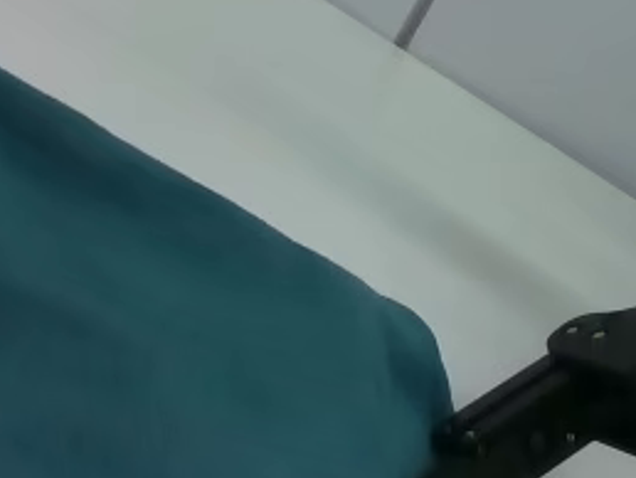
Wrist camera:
**Question:** Find the depth of the spot at pixel (477,222). Use meters. A rough figure will do. Tell me briefly.
**Answer:** 0.65 meters, roughly.

**Question:** Is the spot at pixel (294,208) nearer the camera than the spot at pixel (467,208) is? True or false?
**Answer:** true

**Question:** Guess how far the spot at pixel (523,252) is from the lens. Use meters. A rough figure will do. Tell me briefly.
**Answer:** 0.64 meters.

